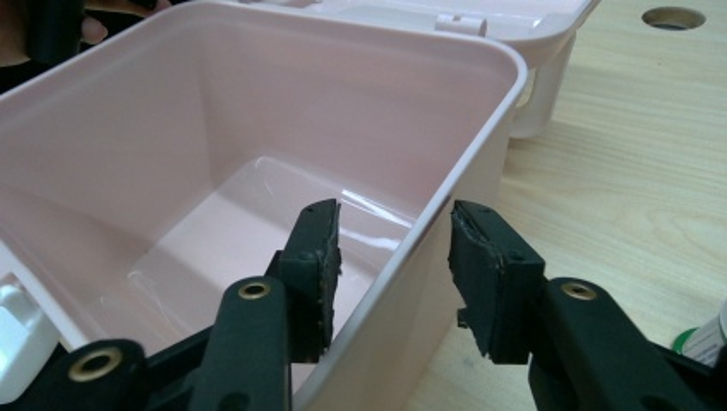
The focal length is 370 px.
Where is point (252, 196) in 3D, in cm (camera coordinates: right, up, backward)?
(-8.4, 0.7, -28.6)

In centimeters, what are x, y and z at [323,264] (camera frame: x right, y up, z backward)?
(-0.8, -1.1, -7.1)

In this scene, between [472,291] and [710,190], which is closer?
[472,291]

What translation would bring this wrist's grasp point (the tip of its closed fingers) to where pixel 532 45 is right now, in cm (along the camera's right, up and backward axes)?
(5.7, 6.9, -3.2)

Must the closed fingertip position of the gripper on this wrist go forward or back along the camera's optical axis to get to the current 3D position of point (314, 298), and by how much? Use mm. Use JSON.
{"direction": "back", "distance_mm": 41}

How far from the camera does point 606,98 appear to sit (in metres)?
0.30

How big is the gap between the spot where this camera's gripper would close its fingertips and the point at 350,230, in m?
0.14

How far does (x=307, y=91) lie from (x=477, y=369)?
18.0 cm

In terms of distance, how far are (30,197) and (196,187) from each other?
0.10m

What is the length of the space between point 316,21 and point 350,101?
0.04 meters

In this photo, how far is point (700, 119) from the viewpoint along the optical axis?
0.27 m

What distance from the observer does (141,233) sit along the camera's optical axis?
25.8 cm

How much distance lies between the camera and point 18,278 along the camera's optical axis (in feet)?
0.28

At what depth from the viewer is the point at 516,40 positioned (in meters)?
0.14

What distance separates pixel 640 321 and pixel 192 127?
0.29 meters

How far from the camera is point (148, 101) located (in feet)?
0.76

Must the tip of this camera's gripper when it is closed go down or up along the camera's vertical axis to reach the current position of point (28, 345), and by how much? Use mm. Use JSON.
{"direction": "down", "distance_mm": 33}

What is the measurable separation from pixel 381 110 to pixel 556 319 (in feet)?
0.50

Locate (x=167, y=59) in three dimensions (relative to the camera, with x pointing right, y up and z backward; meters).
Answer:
(-0.122, 0.091, -0.231)

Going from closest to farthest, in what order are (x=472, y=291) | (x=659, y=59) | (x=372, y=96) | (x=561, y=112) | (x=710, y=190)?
(x=472, y=291) → (x=372, y=96) → (x=710, y=190) → (x=561, y=112) → (x=659, y=59)

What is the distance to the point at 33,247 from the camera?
201mm

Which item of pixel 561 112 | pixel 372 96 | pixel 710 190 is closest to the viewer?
pixel 372 96

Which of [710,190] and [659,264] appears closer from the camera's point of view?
[659,264]

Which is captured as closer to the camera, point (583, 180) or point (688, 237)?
point (688, 237)

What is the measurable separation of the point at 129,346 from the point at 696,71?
1.362ft

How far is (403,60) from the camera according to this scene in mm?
166

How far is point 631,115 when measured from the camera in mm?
282
